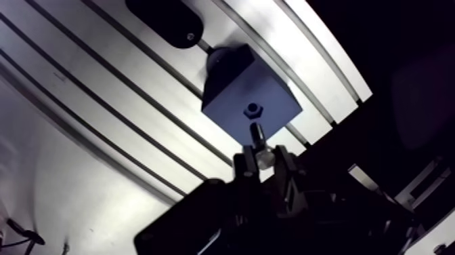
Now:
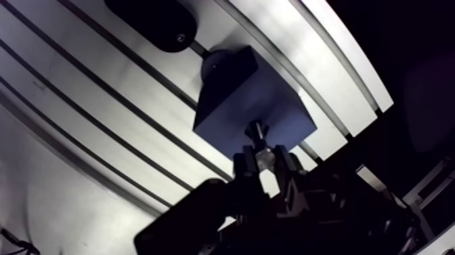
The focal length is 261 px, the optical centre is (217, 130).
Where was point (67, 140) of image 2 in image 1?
[82, 127]
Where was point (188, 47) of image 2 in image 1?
[196, 44]
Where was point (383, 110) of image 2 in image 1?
[363, 100]
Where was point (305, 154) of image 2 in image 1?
[295, 138]
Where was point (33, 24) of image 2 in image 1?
[57, 21]
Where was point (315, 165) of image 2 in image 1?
[304, 149]
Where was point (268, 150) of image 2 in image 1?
moved
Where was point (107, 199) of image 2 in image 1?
[117, 181]
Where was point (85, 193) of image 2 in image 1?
[96, 176]
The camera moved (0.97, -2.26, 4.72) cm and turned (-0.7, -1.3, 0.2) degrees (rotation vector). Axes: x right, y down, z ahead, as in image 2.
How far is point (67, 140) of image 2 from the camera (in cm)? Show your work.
Match in image 1: (82, 127)
Lens distortion: too large to triangulate
Depth by eye ≈ 30.9 cm
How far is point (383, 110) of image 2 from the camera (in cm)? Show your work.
Match in image 1: (363, 100)
Lens distortion: too large to triangulate
Depth by eye ≈ 27.1 cm
